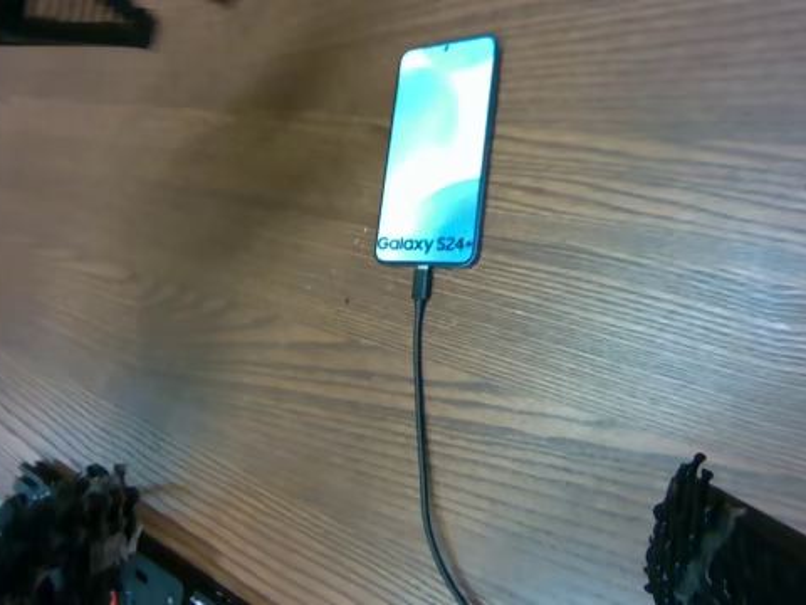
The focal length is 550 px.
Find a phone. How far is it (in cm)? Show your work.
Position in the image: (429, 234)
Opposite edges: (425, 264), (450, 42)
Apparent span = √((450 - 425)² + (264 - 42)²) = 223 px
Real span ≈ 15.7 cm
Depth = focal length × real span / apparent span = 550 × 15.7 / 223 = 38.7 cm
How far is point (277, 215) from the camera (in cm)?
44.1
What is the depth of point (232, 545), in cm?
41.3
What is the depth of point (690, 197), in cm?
30.0
